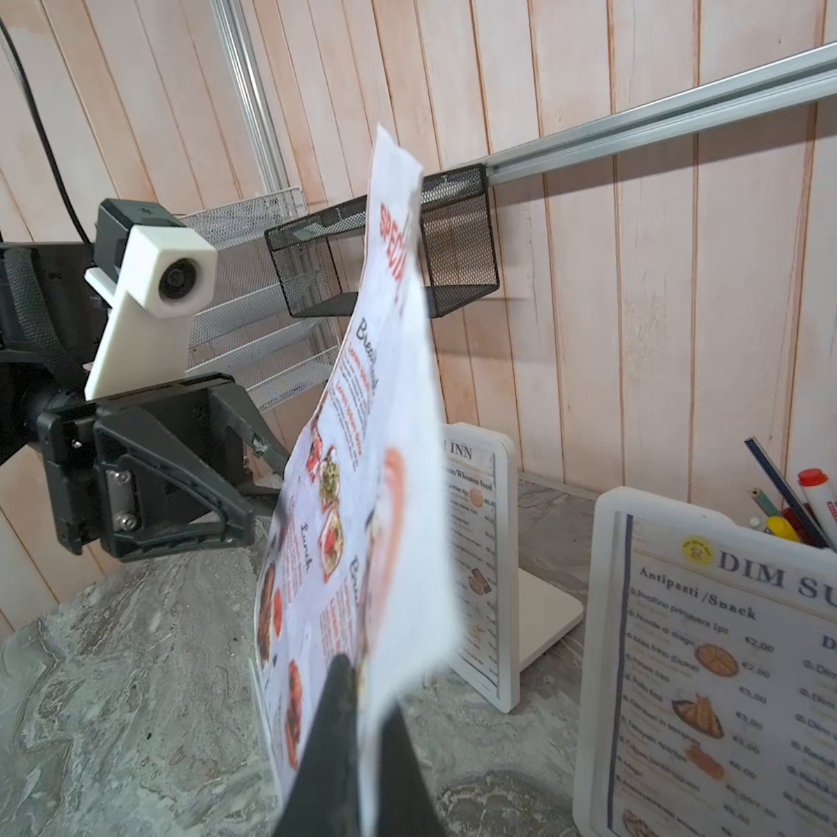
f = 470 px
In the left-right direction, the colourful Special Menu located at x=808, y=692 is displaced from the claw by 18.9 centimetres to the right.
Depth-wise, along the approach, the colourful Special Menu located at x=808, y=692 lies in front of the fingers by 6.6 centimetres.
